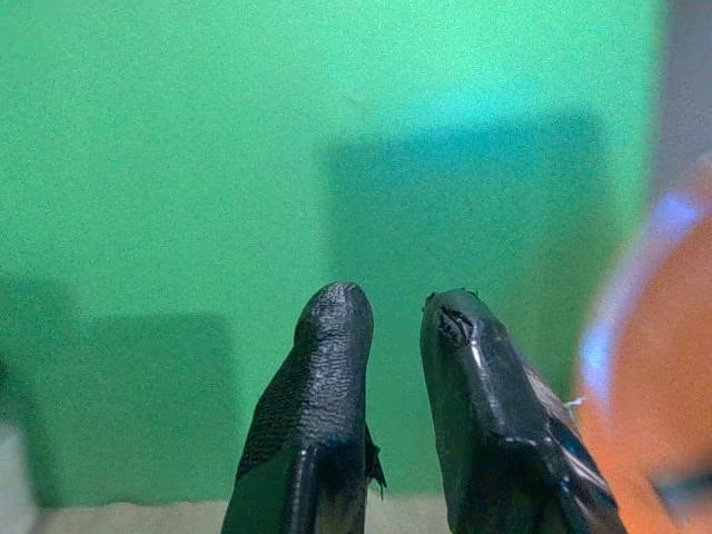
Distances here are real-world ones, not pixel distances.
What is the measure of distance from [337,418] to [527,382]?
29 millimetres

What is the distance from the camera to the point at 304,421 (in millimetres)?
61

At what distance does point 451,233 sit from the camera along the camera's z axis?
0.387 metres

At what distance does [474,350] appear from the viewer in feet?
0.234

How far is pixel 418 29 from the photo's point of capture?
36.2 centimetres

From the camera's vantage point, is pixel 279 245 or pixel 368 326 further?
pixel 279 245

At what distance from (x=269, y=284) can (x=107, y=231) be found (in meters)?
0.144

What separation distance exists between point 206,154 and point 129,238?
0.098 meters

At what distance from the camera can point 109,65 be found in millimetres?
361

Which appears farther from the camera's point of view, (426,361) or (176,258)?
(176,258)

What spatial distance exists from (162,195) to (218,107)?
0.284 feet

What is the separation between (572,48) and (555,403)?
39.4 cm

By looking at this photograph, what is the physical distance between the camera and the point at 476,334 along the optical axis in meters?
0.074

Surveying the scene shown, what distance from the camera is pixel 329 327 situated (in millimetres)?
76

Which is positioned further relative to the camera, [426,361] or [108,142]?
[108,142]

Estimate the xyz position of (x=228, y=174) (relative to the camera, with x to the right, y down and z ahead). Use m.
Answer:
(-0.107, -0.077, 0.376)

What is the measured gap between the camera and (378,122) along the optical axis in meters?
0.371

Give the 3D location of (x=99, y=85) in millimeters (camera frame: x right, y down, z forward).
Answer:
(-209, -147, 364)

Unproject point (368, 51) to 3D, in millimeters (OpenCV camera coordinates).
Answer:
(9, -173, 362)

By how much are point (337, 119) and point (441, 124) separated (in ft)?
0.280

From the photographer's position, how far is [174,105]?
367mm
